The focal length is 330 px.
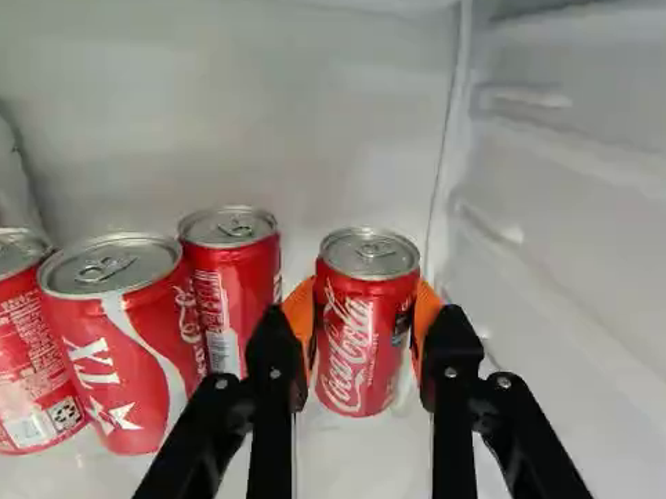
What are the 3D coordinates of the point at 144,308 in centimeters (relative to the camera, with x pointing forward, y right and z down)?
(14.6, -7.9, 2.5)

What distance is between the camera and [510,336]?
0.223 m

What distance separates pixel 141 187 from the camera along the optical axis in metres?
0.246

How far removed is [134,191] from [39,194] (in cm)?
5.9

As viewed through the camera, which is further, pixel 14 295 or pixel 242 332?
pixel 242 332

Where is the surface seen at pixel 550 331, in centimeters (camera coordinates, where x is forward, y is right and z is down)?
(18.6, 13.0, 4.9)

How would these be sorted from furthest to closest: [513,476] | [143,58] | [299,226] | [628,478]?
[299,226], [143,58], [628,478], [513,476]

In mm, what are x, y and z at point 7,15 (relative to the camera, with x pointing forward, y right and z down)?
(193, -187, -134)

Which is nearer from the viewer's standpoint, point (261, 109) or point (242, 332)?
point (242, 332)

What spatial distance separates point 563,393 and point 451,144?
192 millimetres

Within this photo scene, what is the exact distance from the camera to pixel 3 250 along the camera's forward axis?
0.525 ft

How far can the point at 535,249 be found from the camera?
195mm

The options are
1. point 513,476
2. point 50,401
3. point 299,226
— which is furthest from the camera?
point 299,226

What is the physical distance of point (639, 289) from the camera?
13.3 centimetres

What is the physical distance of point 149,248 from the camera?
17.1cm

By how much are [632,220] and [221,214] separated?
0.219 m

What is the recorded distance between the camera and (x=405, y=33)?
0.729 ft

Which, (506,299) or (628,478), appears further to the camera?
(506,299)

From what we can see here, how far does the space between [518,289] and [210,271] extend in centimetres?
19.3

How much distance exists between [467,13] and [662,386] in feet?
0.815

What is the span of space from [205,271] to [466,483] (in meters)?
0.150

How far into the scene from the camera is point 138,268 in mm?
154

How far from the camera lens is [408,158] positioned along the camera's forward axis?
0.868 ft
